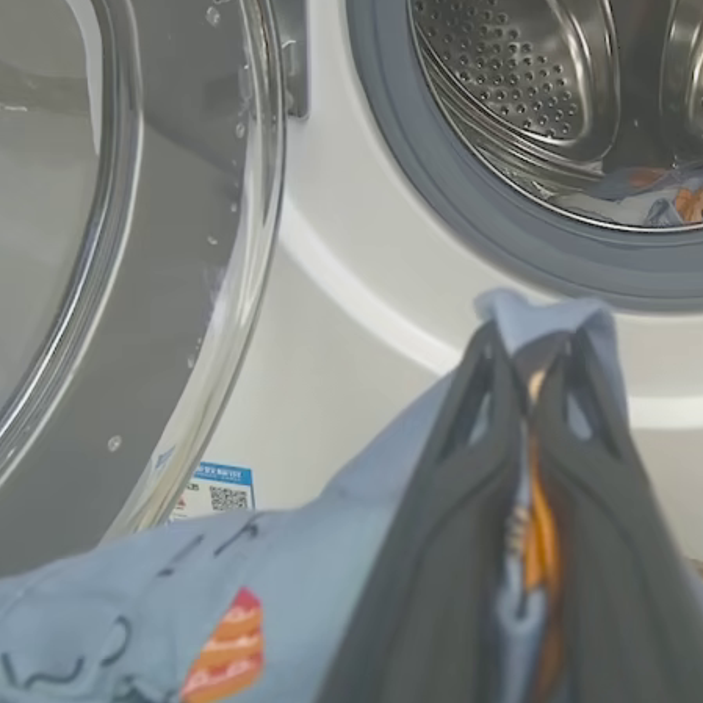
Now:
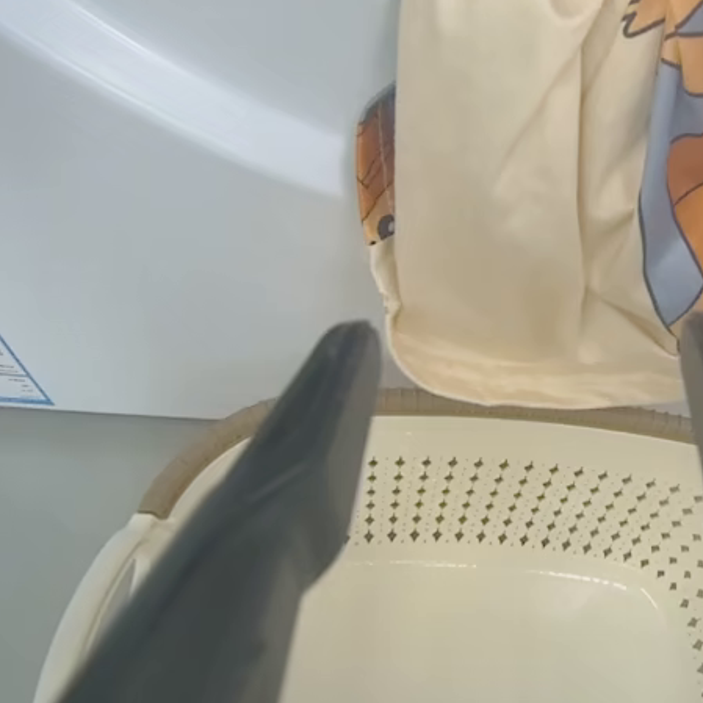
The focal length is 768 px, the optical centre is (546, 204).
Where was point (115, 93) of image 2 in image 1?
[382, 331]
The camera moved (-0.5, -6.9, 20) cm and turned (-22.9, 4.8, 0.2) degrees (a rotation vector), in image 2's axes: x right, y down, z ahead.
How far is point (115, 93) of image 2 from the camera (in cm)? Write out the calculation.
In image 1: (382, 331)
Lens distortion: small
Corrected for the turn = (382, 331) rotated by (22.9, -4.8, -0.2) degrees = (309, 19)
Parallax in x = 309 − 115 = 194 px
Pixels from centre = 309 − 546 = -237 px
Depth = (focal length × move right − pixels from centre × move ahead) ÷ parallax = (768 × (-0.5) − (-237) × 20) ÷ 194 = (-384 − (-4740)) ÷ 194 = 4356 ÷ 194 = 22.5 cm
